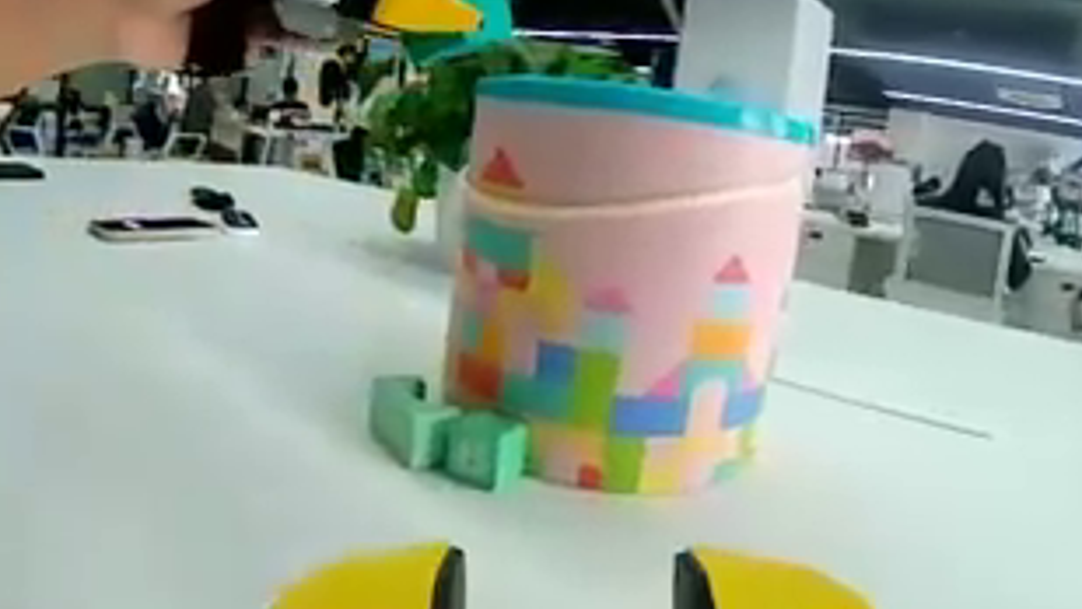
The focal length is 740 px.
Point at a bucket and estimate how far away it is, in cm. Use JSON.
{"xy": [628, 208], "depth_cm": 34.2}
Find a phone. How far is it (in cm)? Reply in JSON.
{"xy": [106, 225], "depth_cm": 79.6}
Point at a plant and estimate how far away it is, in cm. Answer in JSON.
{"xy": [425, 120], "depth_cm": 83.6}
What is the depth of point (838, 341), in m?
0.777
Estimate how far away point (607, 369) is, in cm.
35.2
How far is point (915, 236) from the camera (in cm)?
250.3
